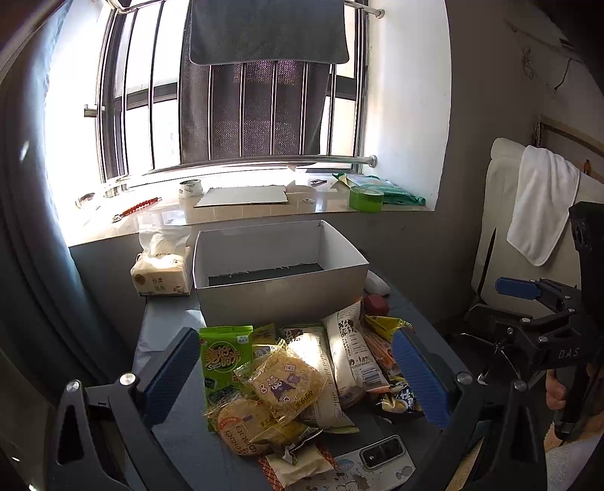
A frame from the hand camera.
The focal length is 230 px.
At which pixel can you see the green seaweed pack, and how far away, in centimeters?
column 225, row 355, 27.9 cm
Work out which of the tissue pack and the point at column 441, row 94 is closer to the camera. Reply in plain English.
The tissue pack, by the look of it.
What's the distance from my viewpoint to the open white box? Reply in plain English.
57.2 cm, roughly.
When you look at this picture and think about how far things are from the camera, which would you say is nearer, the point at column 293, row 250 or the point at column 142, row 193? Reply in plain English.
The point at column 293, row 250 is in front.
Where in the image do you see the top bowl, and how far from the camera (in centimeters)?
I don't see any top bowl in this image.
